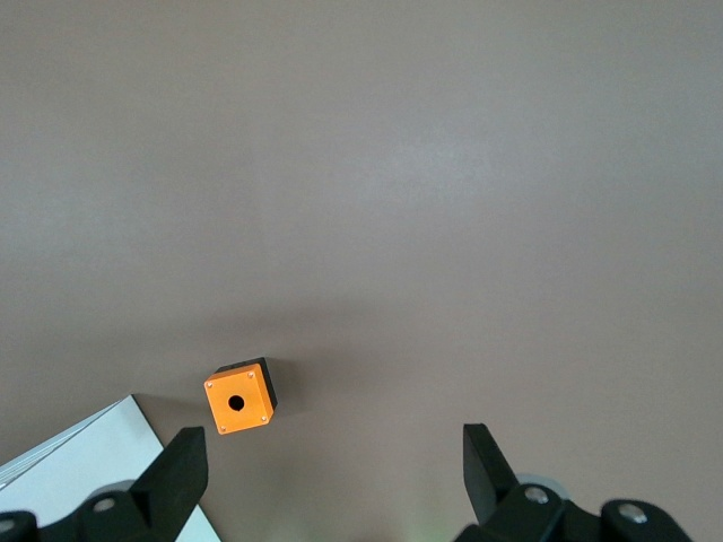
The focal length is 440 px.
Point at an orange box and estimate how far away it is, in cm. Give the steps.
Pixel: (240, 390)
Edges: (233, 365), (249, 429)
Span in the image = √((249 - 233)² + (429 - 365)²) = 66 px
Physical span ≈ 8.9 cm
Depth = focal length · physical span / span in the image = 440 · 8.9 / 66 = 59.3 cm
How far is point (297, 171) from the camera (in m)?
0.616
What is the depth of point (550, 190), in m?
0.616
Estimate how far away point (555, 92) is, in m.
0.600
